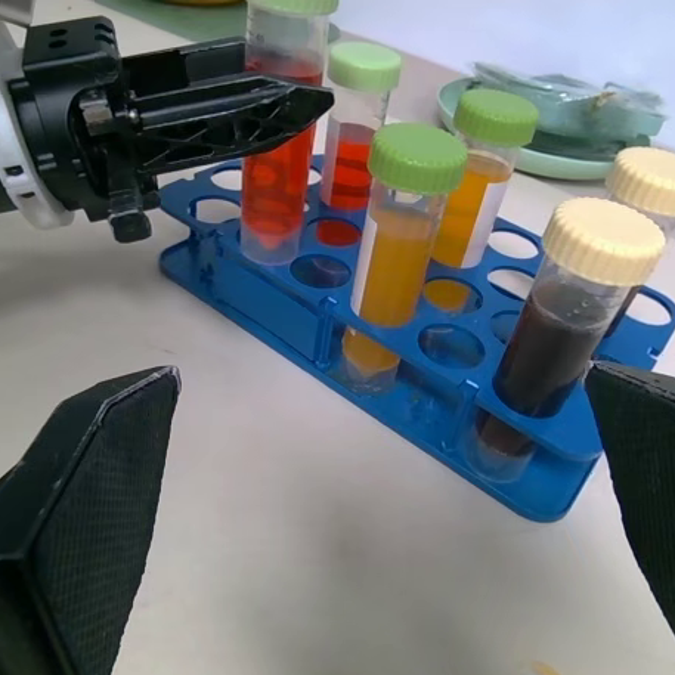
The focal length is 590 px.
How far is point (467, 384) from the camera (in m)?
0.23
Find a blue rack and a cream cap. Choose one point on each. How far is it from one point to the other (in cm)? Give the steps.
Blue rack: pixel (293, 306), depth ≈ 27.6 cm
Cream cap: pixel (601, 240), depth ≈ 17.4 cm
Offset in the image plane ≈ 9.8 cm
Depth offset = 27.6 - 17.4 = 10.2 cm
Straight-line distance = sqrt(offset in the image plane^2 + depth offset^2) = sqrt(9.8^2 + 10.2^2) = 14.1 cm
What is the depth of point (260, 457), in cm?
24.6
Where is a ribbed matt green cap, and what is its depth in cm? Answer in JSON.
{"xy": [368, 67], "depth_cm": 27.4}
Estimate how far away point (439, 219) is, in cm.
22.5
